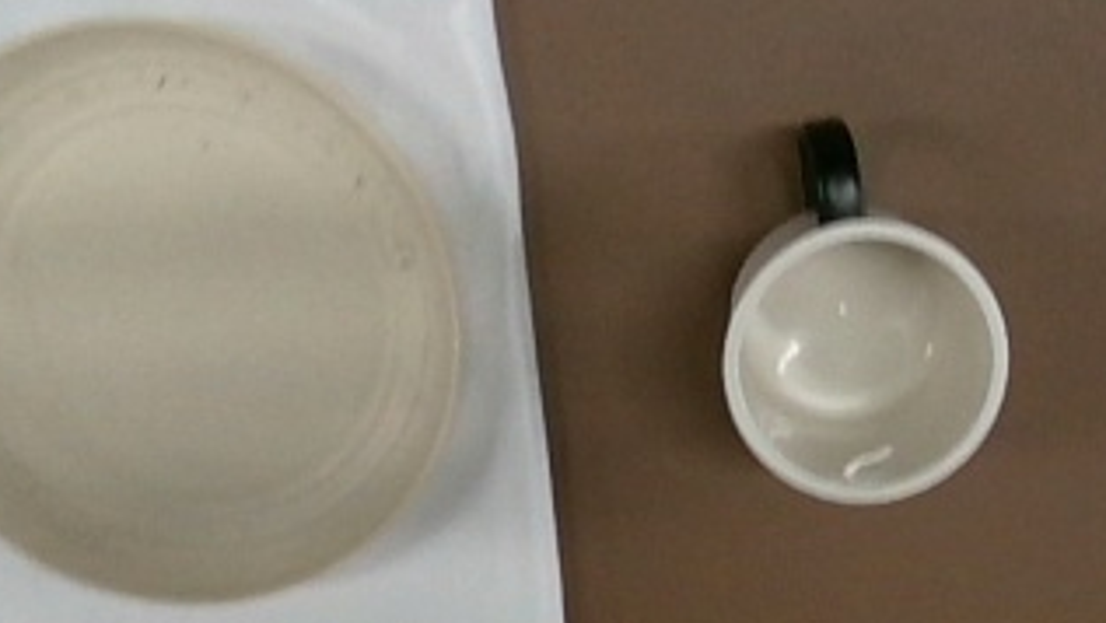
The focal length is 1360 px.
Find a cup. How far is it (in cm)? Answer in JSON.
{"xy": [866, 351], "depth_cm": 54.5}
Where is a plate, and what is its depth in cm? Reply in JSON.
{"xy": [166, 292], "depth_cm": 53.8}
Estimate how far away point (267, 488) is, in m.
0.559
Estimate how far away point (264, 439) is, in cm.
55.4
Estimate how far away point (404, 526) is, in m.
0.568
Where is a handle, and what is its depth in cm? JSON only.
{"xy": [827, 145], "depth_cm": 48.1}
